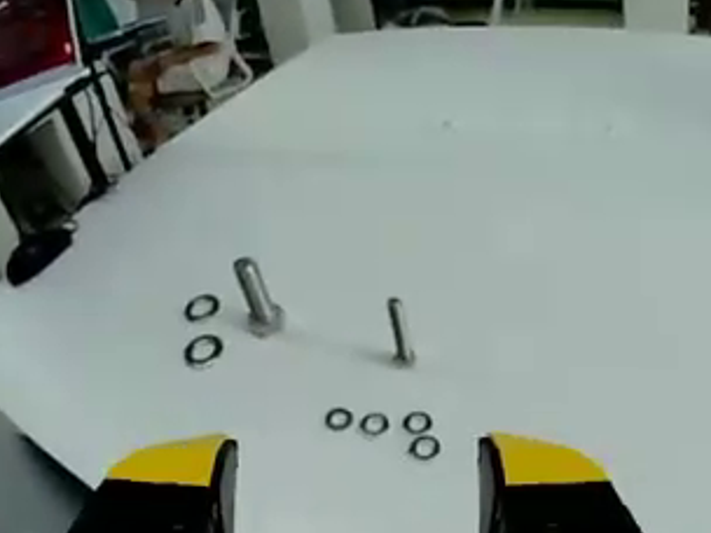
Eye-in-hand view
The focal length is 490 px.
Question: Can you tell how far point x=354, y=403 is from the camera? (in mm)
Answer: 335

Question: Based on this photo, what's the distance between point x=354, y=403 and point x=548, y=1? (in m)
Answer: 5.105

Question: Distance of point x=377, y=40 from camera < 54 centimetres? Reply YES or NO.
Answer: NO

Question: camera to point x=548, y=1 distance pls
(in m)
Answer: 4.183

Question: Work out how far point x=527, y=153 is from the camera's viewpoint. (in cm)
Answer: 55.9

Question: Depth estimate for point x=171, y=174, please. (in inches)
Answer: 27.8

